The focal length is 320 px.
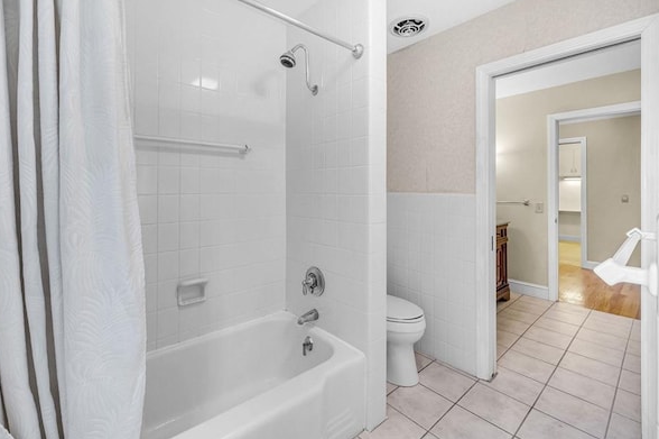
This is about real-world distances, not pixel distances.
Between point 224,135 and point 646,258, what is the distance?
6.72ft

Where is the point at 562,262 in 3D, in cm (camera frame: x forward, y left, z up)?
(495, -360, -66)

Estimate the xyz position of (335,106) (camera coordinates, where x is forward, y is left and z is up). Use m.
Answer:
(1.64, -0.03, 0.59)

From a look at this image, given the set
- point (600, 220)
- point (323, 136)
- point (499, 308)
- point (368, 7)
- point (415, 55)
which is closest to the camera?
point (368, 7)

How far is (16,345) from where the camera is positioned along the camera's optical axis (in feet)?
2.27

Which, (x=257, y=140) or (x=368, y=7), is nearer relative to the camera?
(x=368, y=7)

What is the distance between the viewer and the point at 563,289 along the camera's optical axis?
370cm

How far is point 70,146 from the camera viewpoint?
722 mm

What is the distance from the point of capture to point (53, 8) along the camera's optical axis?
2.38ft

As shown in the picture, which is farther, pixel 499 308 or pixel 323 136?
pixel 499 308

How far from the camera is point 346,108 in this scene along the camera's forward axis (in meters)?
1.58

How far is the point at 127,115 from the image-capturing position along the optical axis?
822 mm

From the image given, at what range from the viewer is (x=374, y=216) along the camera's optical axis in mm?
1522

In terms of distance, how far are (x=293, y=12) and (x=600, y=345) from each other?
3.14 metres

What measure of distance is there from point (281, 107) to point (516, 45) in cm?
141

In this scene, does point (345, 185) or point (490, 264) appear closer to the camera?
point (345, 185)

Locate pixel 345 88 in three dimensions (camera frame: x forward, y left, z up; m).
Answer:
(1.58, -0.08, 0.66)

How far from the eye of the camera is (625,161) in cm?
430

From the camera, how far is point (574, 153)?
535 cm

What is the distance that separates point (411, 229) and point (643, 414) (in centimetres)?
144

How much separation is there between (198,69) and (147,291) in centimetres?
117

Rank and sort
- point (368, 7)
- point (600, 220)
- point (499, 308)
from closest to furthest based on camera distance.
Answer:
1. point (368, 7)
2. point (499, 308)
3. point (600, 220)

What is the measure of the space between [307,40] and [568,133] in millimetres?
4875
